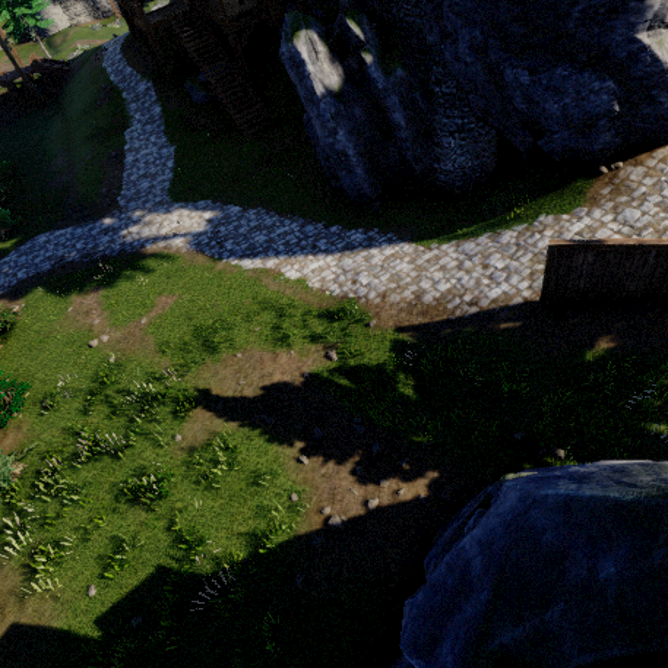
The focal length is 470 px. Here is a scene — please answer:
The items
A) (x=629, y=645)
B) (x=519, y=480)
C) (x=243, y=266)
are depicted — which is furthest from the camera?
(x=243, y=266)

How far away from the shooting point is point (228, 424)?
12612 millimetres

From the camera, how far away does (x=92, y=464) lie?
12.6m

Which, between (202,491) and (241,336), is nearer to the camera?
(202,491)

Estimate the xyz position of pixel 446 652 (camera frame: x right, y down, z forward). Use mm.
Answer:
(1363, 3929, 6217)

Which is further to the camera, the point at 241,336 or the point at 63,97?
the point at 63,97

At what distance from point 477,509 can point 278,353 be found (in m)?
7.48

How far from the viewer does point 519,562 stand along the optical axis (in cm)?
586

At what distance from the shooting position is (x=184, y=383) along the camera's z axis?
1402 cm

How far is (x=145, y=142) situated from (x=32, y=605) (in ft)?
71.6

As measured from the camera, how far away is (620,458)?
10417 millimetres

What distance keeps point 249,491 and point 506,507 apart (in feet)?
21.0

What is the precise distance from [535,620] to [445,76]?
14969mm

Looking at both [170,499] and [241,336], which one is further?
[241,336]

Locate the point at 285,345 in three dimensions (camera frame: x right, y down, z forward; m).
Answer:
(-1.52, 0.32, 14.20)

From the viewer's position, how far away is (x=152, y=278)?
697 inches

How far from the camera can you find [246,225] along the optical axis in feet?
61.3

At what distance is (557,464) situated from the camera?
10.6 m

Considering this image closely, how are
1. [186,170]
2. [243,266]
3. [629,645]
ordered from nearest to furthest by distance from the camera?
1. [629,645]
2. [243,266]
3. [186,170]

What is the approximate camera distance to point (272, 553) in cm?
1029

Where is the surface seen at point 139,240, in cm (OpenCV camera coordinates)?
(-854, -411, 1965)

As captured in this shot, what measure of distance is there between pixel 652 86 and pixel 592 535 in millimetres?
11264

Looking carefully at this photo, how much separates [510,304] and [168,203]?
634 inches
